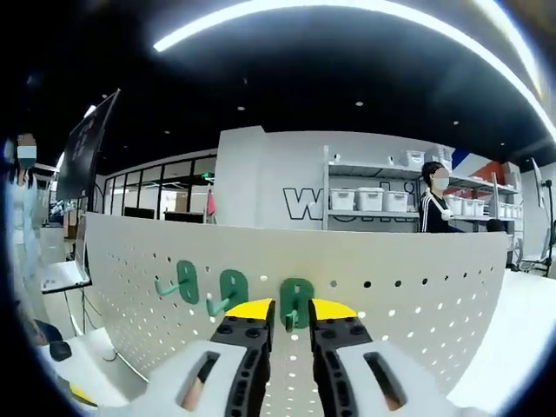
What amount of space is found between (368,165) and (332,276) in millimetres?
2189

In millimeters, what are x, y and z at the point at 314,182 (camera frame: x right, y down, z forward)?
(376, -442, 2631)

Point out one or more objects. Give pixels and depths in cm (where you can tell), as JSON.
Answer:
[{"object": "person", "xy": [432, 208]}, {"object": "board", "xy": [417, 295], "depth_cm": 11.1}]

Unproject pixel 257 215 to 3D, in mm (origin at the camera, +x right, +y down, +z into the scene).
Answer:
(-444, 25, 2657)

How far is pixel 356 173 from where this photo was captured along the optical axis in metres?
2.282

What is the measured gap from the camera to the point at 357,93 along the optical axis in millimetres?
1842

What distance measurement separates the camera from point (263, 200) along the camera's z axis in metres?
2.721

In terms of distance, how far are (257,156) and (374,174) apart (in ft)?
5.597

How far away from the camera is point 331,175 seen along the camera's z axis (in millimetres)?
2404

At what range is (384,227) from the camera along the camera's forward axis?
2323 millimetres

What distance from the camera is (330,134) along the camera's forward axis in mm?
2641

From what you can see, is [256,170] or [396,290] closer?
[396,290]

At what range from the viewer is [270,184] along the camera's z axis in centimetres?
272.7

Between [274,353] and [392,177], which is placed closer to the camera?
[274,353]

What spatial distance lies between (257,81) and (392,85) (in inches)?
64.67

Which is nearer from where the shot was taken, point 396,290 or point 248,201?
point 396,290

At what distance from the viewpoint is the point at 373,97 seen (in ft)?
6.084

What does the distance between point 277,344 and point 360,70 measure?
2.297 metres
